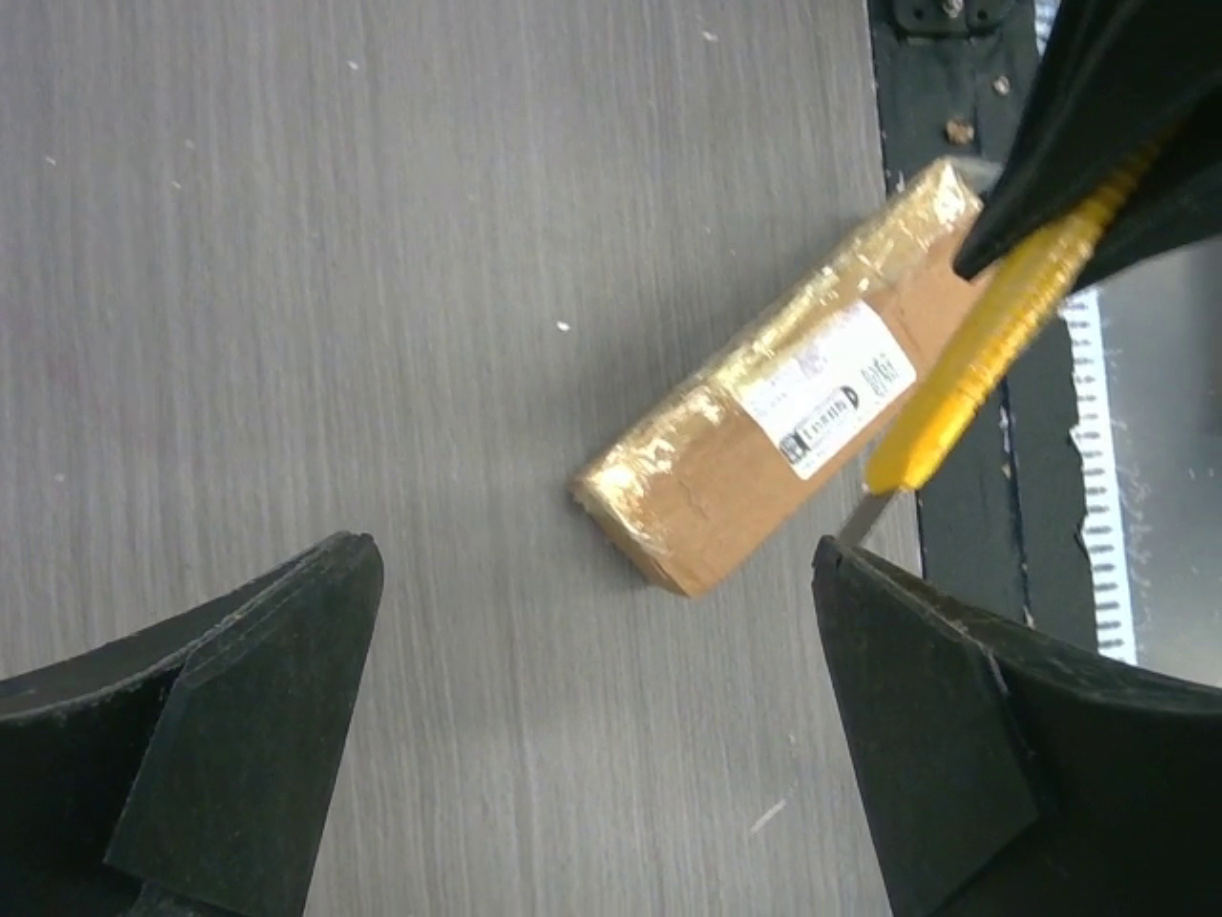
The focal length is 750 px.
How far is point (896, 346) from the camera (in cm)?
33.7
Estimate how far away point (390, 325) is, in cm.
38.2
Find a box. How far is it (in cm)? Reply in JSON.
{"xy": [757, 430], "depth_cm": 32.6}
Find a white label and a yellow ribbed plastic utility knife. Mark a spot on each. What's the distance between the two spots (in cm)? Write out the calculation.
White label: at (825, 392), depth ~ 33.1 cm
Yellow ribbed plastic utility knife: at (1041, 268), depth ~ 16.1 cm
Offset in the image plane ~ 1.1 cm
Depth offset = 33.1 - 16.1 = 17.0 cm
Total distance = sqrt(offset in the image plane**2 + depth offset**2) = sqrt(1.1**2 + 17.0**2) = 17.0 cm
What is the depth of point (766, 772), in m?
0.395
